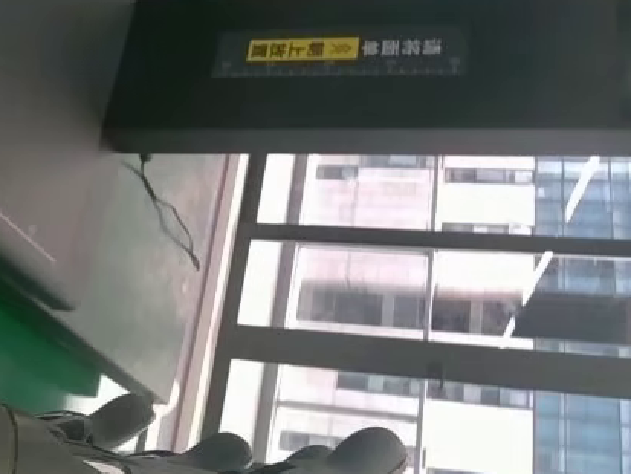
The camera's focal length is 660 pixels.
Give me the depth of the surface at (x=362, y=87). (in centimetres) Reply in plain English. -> The surface at (x=362, y=87) lies at roughly 52.1 cm from the camera.
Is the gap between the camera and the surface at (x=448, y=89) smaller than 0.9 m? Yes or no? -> Yes
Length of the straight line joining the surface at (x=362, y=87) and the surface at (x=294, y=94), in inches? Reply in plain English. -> The straight-line distance between the surface at (x=362, y=87) and the surface at (x=294, y=94) is 2.1 in.
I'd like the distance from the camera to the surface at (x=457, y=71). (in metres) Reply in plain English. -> In camera coordinates, the surface at (x=457, y=71) has a depth of 0.513 m.
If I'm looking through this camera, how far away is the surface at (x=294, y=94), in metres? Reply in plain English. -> In this image, the depth of the surface at (x=294, y=94) is roughly 0.529 m.
